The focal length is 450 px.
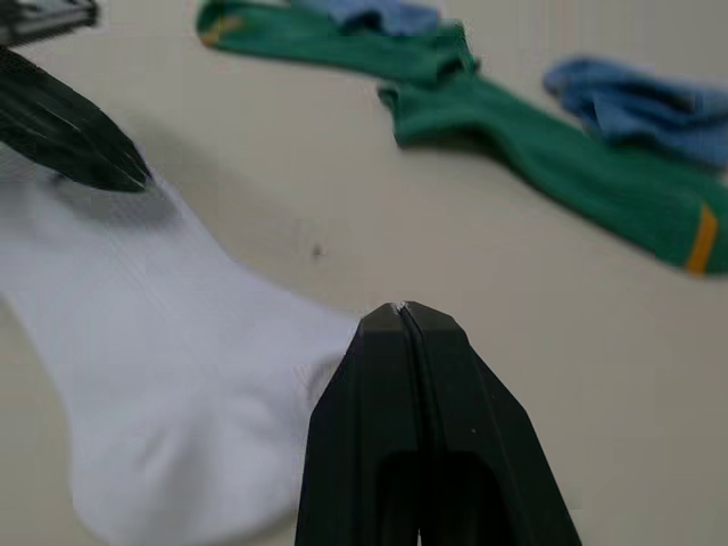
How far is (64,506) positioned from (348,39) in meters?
0.324

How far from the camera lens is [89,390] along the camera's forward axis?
0.525ft

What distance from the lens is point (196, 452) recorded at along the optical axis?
0.482 ft

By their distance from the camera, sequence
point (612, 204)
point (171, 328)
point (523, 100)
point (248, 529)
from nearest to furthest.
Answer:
point (248, 529) → point (171, 328) → point (612, 204) → point (523, 100)

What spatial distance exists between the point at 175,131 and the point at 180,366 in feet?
0.524

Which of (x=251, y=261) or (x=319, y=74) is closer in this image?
(x=251, y=261)

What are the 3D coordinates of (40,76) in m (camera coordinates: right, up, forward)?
(-0.132, 0.079, 0.180)

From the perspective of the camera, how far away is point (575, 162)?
9.42 inches

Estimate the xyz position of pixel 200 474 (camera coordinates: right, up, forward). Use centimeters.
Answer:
(-5.3, -6.7, 14.2)

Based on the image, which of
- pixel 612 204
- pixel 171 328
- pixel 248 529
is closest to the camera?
pixel 248 529

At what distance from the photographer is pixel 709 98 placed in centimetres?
27.4

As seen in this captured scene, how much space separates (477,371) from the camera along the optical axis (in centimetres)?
7.0

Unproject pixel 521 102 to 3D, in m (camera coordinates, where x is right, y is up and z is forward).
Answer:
(0.101, 0.106, 0.283)

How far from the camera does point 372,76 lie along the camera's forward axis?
0.314 metres

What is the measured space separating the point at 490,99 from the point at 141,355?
0.246 m

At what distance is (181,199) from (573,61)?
0.285m

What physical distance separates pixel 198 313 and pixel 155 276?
0.030 metres

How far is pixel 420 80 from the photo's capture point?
29.7cm

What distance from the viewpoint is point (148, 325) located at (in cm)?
17.8

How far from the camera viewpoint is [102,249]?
0.203 m

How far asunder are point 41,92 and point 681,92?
332 mm

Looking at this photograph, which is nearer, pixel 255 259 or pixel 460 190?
pixel 255 259

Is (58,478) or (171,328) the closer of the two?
(58,478)
